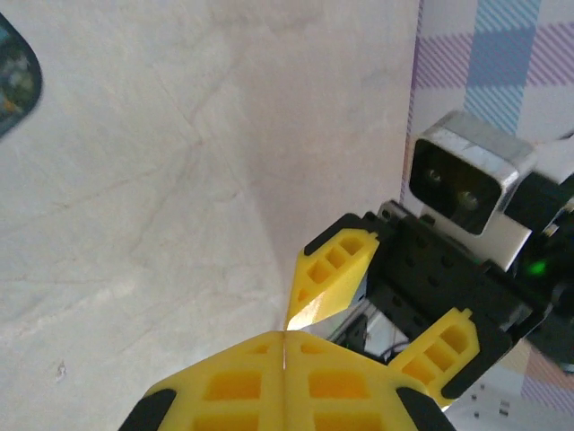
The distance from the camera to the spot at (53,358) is 19 centimeters.
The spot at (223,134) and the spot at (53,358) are 17 centimeters apart.
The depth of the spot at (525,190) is 14 centimeters.
